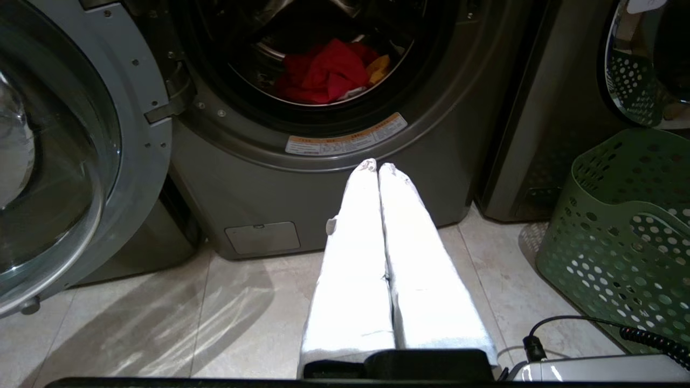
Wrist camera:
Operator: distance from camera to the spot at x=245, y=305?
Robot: 81.5 cm
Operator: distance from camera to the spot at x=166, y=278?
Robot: 87.0 cm
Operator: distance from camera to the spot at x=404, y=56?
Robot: 68.0 cm
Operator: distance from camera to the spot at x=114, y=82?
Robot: 43.1 cm
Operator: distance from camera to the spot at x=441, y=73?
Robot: 61.5 cm
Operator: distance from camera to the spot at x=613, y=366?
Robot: 44.5 cm
